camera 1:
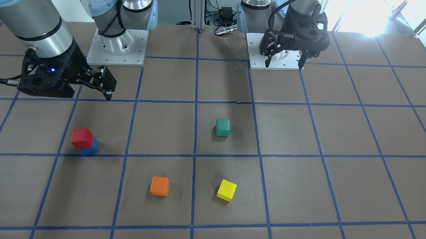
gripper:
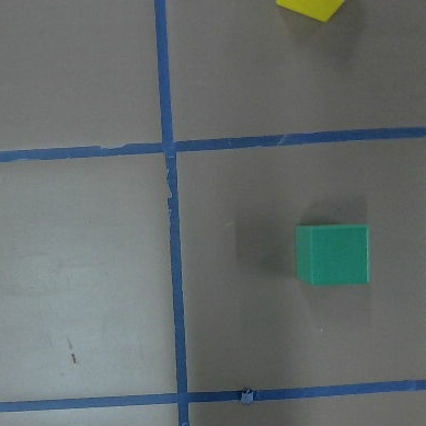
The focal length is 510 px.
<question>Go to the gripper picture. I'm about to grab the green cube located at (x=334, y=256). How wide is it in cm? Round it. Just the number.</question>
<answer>6</answer>
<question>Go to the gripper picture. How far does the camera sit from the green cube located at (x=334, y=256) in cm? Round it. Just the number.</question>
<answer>42</answer>
